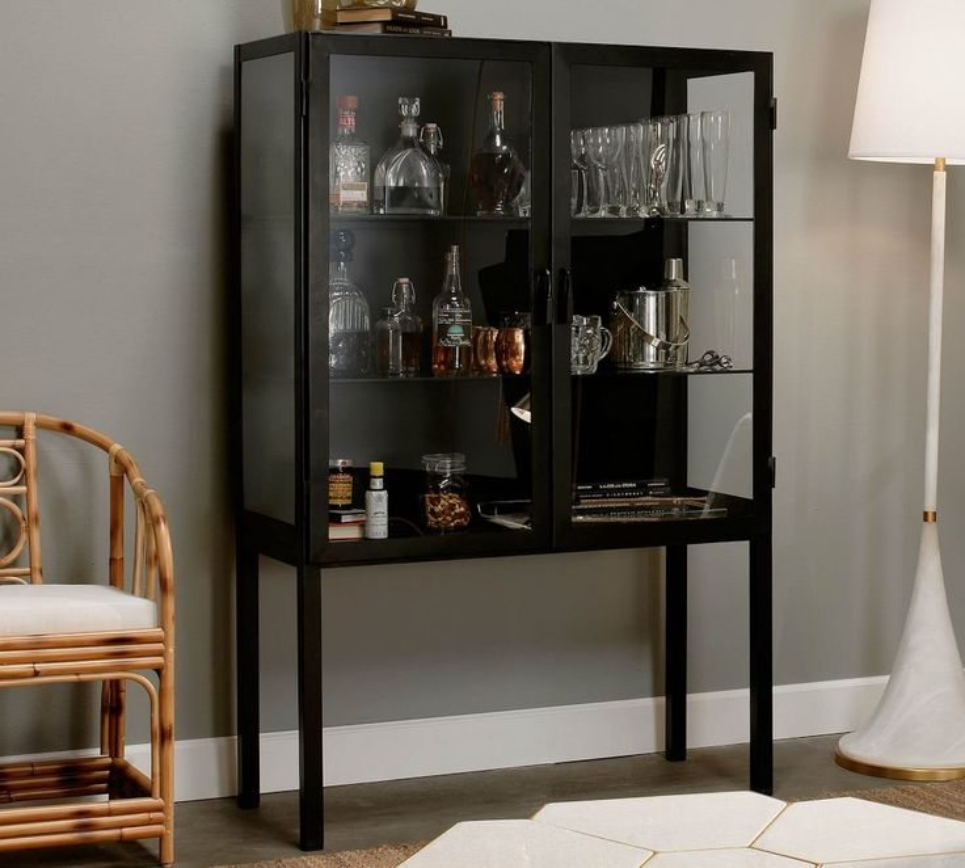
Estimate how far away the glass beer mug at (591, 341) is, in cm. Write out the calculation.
Edge pixels: (592, 315), (591, 374)
Physical span ≈ 12.2 cm
Span in pixels = √((592 − 591)² + (374 − 315)²) = 59 px
Focal length ≈ 1490 px
Distance from the camera = focal length × physical span ÷ span in pixels = 1490 × 12.2 ÷ 59 = 308.1 cm
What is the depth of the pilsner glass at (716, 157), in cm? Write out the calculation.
Edge pixels: (715, 110), (714, 216)
Physical span ≈ 22.2 cm
Span in pixels = √((715 − 714)² + (216 − 110)²) = 106 px
Distance from the camera = focal length × physical span ÷ span in pixels = 1490 × 22.2 ÷ 106 = 312.1 cm
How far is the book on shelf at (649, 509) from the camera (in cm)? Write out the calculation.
Edge pixels: (572, 512), (726, 506)
Physical span ≈ 32.1 cm
Span in pixels = √((726 − 572)² + (512 − 506)²) = 154 px
Distance from the camera = focal length × physical span ÷ span in pixels = 1490 × 32.1 ÷ 154 = 310.6 cm
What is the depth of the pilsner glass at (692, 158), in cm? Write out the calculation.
Edge pixels: (693, 113), (693, 215)
Physical span ≈ 21.3 cm
Span in pixels = 215 − 113 = 102 px
Distance from the camera = focal length × physical span ÷ span in pixels = 1490 × 21.3 ÷ 102 = 311.1 cm
